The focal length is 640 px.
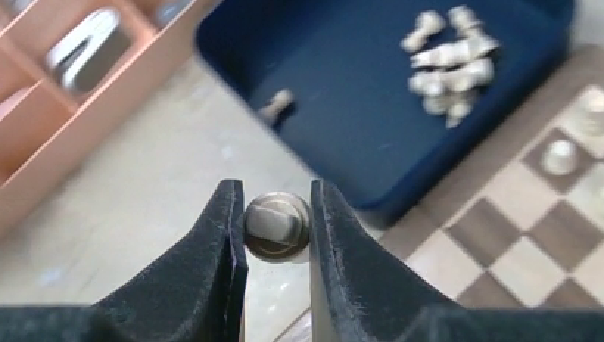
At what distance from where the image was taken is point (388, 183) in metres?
0.41

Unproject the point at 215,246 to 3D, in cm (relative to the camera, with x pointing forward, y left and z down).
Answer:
(10.1, 1.4, 1.2)

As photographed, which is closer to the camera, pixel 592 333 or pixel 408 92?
pixel 592 333

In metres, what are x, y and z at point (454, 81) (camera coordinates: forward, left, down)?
(0.396, -0.094, -0.056)

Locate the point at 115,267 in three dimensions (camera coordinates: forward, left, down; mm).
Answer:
(458, 133, 68)

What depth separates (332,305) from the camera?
0.08 meters

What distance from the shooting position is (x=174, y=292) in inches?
3.28

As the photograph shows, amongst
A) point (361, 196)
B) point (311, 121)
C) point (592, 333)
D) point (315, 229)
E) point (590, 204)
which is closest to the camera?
point (592, 333)

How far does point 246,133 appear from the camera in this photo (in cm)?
46.0

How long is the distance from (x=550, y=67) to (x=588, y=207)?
0.09 m

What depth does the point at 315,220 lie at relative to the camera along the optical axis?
12.1cm

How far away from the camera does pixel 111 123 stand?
1.593ft

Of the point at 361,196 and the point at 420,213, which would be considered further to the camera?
the point at 361,196

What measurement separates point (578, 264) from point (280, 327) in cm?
17.9

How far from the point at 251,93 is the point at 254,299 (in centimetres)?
14.8

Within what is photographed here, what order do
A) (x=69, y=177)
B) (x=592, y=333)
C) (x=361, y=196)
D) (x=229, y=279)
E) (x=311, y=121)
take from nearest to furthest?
(x=592, y=333), (x=229, y=279), (x=361, y=196), (x=311, y=121), (x=69, y=177)

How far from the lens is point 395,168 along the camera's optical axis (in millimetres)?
416

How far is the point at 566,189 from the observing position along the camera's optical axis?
359mm

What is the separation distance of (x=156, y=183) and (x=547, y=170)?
0.875 feet

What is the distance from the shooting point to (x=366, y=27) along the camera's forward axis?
17.95 inches

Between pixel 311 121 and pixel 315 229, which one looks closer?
pixel 315 229

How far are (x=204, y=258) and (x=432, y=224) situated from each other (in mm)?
294

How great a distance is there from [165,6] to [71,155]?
13.4cm
